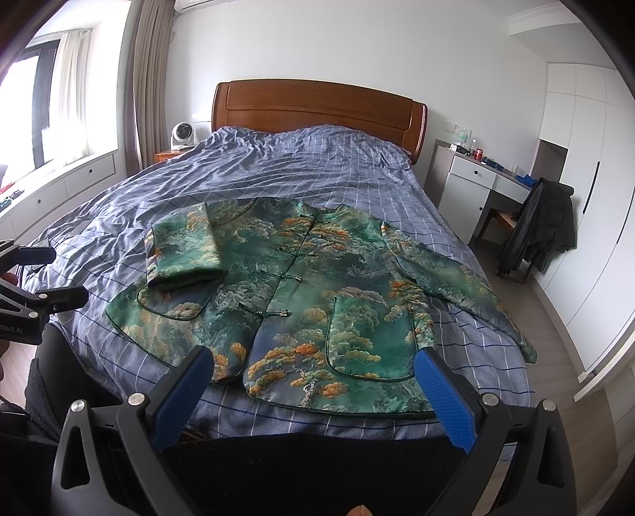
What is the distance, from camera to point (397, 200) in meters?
0.979

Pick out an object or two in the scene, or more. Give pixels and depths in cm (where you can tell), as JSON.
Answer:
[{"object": "dark coat", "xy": [544, 226]}, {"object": "blue checked cover", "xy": [310, 167], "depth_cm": 124.2}, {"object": "small fan", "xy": [183, 135], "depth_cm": 187.2}, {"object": "white desk", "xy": [476, 187], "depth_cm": 150.1}, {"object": "wooden headboard", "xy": [318, 107], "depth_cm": 165.8}]

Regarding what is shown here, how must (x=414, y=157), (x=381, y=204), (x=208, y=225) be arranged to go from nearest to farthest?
(x=208, y=225) → (x=381, y=204) → (x=414, y=157)

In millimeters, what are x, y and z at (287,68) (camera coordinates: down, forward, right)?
(-1769, 1543, -205)

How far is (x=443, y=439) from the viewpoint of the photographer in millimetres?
246

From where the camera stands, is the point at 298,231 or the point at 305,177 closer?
the point at 298,231

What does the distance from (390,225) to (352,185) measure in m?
0.413

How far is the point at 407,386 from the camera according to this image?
28.4 cm

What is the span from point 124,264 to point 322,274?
450mm

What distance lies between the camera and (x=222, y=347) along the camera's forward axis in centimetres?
31.7

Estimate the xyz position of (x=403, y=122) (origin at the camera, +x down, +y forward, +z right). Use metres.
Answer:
(-1.242, 1.626, 0.749)

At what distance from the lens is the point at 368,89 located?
4.997 ft

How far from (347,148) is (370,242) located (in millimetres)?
1182

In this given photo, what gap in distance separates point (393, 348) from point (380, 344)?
0.070 feet

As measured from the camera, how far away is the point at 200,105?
1.805 meters

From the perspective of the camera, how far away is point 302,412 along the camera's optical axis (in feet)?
0.954

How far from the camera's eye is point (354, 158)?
1.447m

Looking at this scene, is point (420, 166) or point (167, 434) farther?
point (420, 166)
